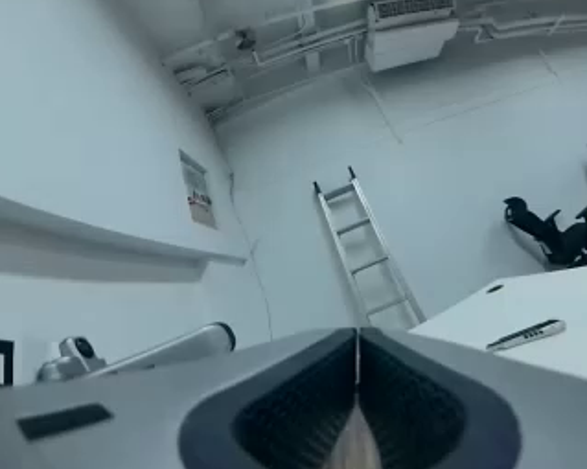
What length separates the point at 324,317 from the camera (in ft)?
8.433

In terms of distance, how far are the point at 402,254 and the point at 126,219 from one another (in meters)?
2.268

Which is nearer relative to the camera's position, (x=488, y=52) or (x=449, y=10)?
(x=449, y=10)

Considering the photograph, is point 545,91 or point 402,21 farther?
point 545,91

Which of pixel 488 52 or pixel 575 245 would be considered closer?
pixel 575 245

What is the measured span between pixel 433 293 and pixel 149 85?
117.85 inches

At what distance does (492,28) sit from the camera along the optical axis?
2203mm

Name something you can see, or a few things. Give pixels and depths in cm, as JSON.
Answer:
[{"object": "utility knife", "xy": [525, 333], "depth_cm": 41.7}]

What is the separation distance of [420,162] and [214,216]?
83.85 inches

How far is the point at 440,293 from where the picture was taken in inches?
96.45

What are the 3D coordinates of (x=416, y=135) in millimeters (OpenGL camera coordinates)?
(1353, 1093, -2723)

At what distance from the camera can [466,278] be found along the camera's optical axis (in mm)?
2430

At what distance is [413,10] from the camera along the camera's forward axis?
197.8 cm

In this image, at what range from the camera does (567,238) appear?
1.895 m

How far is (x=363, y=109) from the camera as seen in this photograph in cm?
285.1

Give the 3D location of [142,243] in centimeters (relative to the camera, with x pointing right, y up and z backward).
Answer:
(-75.6, -6.0, -136.2)

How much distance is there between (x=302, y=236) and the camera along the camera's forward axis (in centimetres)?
273.7

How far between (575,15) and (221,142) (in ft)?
17.314
